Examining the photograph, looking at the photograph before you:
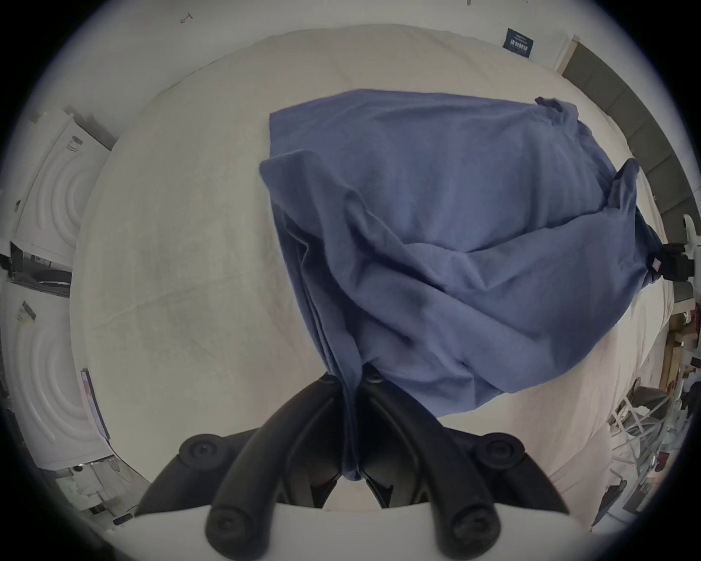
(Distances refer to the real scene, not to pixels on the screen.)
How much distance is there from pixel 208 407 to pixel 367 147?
11.58 inches

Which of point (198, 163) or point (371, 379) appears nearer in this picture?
point (371, 379)

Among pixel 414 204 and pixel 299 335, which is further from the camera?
pixel 414 204

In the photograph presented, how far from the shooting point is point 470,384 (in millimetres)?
137

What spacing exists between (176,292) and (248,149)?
171 mm

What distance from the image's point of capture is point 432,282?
0.505ft

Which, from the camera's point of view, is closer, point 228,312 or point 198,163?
point 228,312

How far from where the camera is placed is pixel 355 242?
158mm

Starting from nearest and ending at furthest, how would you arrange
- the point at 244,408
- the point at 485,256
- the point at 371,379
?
1. the point at 371,379
2. the point at 244,408
3. the point at 485,256

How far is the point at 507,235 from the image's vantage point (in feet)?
0.560

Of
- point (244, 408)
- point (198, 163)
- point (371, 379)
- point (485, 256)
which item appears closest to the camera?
point (371, 379)

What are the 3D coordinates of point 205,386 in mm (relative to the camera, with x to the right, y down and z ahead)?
(-136, 99, 146)

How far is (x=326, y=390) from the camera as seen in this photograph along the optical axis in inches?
3.21

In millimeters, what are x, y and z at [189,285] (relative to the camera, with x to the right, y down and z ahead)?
(-156, 4, 161)

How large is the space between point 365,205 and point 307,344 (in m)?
0.120

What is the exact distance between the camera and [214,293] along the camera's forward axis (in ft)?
0.519

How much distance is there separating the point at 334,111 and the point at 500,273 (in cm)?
23.7

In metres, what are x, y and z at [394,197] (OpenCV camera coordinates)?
(0.038, -0.074, 0.171)

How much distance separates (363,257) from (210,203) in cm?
16.8

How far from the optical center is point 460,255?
16.1 cm

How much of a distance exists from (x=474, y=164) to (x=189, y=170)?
0.341 meters

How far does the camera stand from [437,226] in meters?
0.168

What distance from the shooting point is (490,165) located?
0.177 meters
